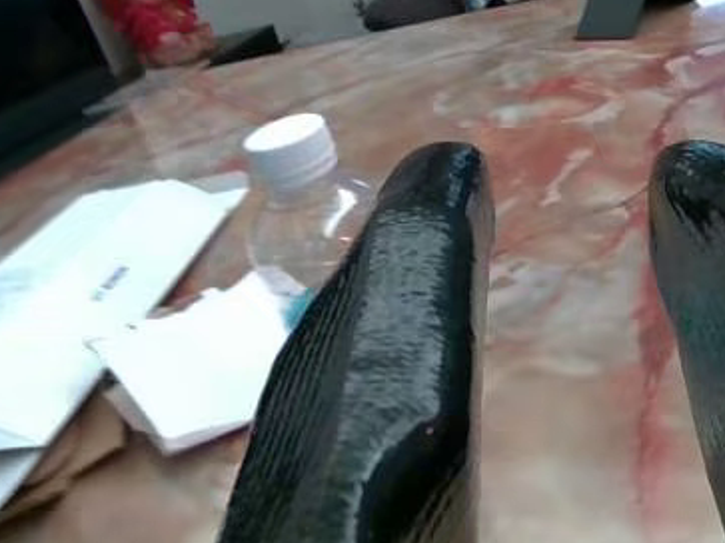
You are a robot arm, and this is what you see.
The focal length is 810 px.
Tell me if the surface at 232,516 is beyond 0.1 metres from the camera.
nope
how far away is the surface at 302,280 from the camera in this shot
The range from the camera to the surface at 302,280 is 28.8 centimetres.
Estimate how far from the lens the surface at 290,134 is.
In camera coordinates, the surface at 290,134 has a depth of 27.2 centimetres.
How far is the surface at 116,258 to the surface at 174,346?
From the surface at 116,258 to the surface at 174,346 it is 13.2 centimetres.
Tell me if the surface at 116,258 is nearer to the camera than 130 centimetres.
yep
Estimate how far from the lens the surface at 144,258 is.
Looking through the camera, the surface at 144,258 is about 52.5 centimetres away.
